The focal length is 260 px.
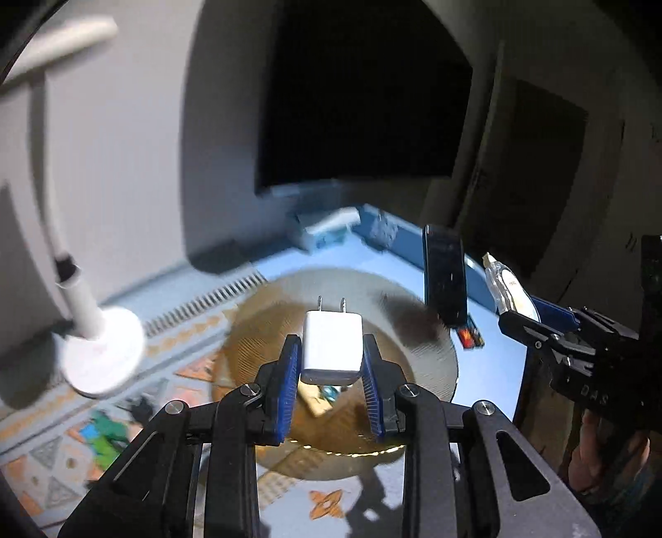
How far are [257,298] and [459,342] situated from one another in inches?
13.63

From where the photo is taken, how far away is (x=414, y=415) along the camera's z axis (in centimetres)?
6.5

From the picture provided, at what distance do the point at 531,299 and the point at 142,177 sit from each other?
48.7cm

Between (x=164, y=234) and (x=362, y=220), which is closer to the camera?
(x=164, y=234)

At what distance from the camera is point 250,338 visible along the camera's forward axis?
0.940 feet

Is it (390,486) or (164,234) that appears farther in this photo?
(164,234)

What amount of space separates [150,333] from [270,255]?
290 millimetres

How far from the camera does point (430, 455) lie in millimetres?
49

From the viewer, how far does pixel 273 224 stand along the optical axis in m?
0.542

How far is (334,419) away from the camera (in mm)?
263

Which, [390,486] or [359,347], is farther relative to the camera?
[390,486]

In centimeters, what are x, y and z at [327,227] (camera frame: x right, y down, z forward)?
(-0.1, -10.7, 54.5)

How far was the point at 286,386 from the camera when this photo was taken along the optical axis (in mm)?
83

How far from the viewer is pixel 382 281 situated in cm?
38.2

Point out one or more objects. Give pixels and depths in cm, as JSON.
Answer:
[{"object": "counter", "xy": [488, 364], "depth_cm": 36.0}, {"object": "white charger", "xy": [332, 347], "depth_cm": 10.7}, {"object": "brown ribbed bowl", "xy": [265, 315], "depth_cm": 32.3}]

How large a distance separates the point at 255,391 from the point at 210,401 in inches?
9.36

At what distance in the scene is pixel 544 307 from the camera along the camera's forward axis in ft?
0.537

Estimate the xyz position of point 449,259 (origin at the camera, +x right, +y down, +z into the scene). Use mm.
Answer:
(194, -27, 377)
